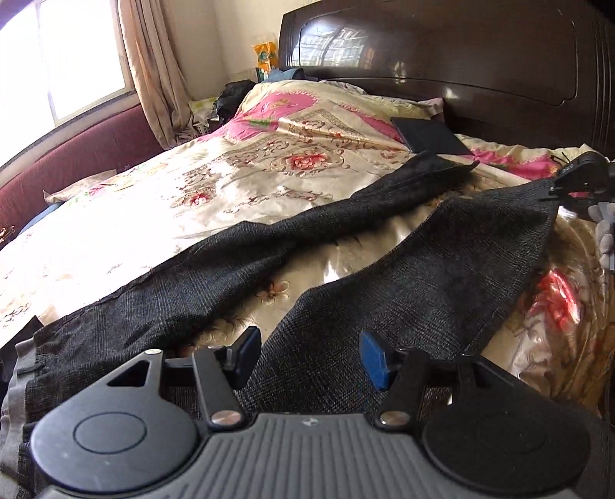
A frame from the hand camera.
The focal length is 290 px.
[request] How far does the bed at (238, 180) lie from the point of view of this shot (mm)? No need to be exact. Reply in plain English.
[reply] It's about 623 millimeters away.
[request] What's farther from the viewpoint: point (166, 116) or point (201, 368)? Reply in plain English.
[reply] My answer is point (166, 116).
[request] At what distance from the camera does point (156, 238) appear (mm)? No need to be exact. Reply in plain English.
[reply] Somewhere near 472 millimeters.
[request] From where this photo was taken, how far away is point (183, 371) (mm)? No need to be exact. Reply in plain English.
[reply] Point (183, 371) sits about 87 millimeters away.
